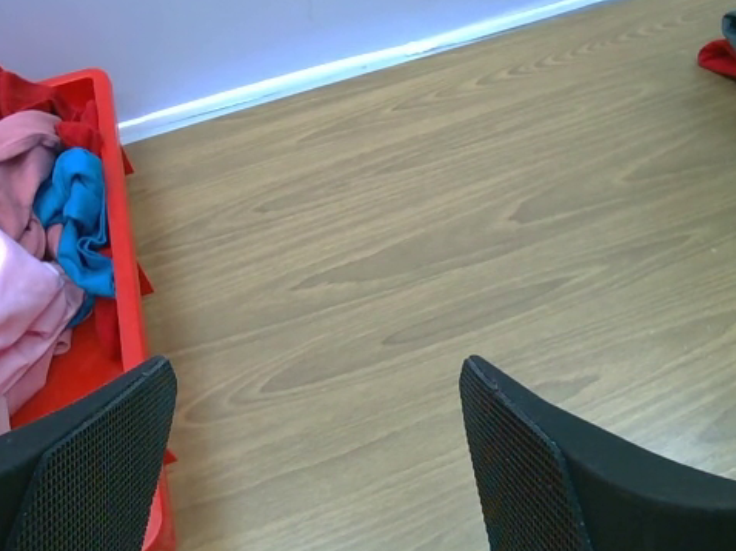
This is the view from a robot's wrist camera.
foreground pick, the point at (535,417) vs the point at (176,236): The point at (535,417).
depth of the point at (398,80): 62.4 centimeters.
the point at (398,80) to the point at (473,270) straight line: 24.7 centimeters.
